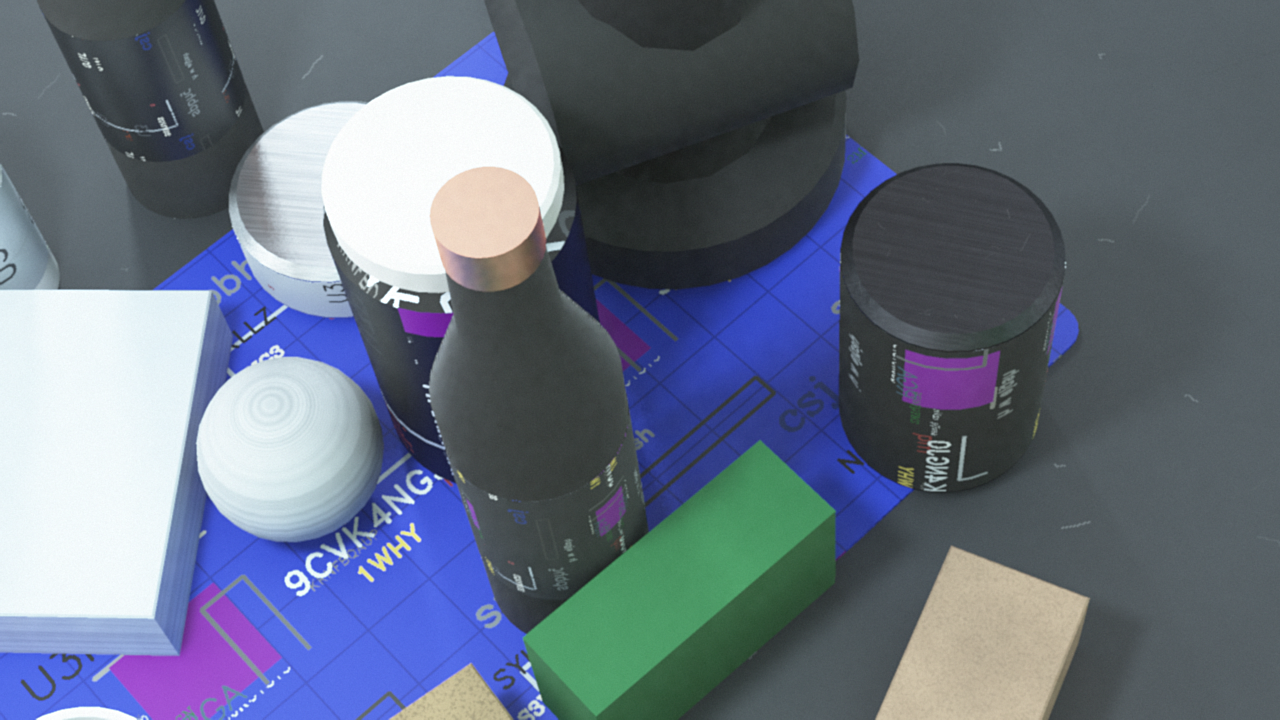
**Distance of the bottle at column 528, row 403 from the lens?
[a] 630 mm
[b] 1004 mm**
[a]

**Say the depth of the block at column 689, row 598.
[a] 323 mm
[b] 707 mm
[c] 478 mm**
[b]

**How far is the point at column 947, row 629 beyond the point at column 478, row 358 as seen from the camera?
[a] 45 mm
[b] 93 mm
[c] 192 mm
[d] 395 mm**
[b]

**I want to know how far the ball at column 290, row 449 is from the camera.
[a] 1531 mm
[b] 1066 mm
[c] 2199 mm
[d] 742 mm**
[d]

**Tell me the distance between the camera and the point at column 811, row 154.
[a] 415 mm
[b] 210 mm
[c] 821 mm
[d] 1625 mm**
[c]

